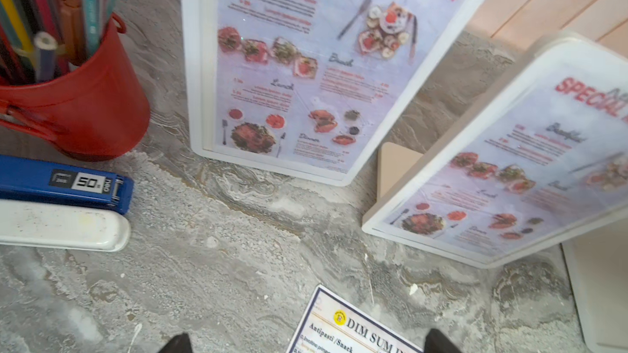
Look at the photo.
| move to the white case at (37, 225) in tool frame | Left: 0.20 metres, down: 0.04 metres, forward: 0.11 metres |
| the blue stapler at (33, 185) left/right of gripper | Left |
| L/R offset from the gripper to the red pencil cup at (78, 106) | Left: 0.15 metres |
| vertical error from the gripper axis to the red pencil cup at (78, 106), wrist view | Up: 0.04 metres |
